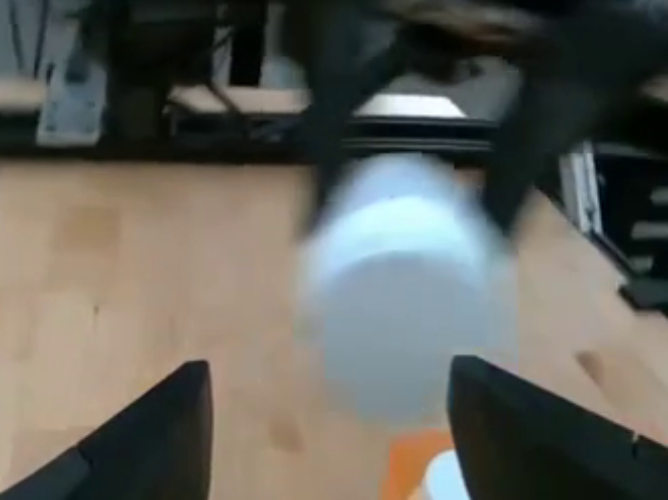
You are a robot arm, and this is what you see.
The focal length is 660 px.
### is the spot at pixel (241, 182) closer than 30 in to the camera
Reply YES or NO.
YES

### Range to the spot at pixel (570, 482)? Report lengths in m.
The spot at pixel (570, 482) sits about 0.073 m away.

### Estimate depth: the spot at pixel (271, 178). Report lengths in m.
Its depth is about 0.549 m.

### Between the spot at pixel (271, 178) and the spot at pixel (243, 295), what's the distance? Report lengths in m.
Looks like 0.159 m.

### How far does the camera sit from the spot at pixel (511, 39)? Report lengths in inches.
7.7 in.

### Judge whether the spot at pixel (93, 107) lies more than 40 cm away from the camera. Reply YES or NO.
YES

